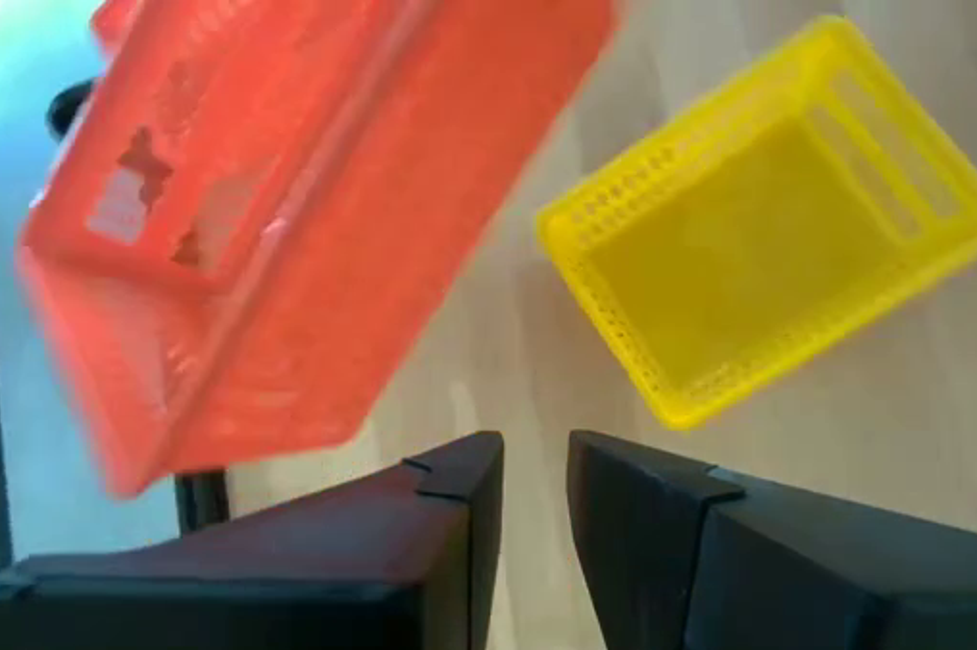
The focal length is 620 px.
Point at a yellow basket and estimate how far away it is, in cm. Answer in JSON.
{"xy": [802, 202], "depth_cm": 30.5}
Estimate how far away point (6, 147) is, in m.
1.52
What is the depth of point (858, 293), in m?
0.29
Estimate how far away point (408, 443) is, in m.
0.35
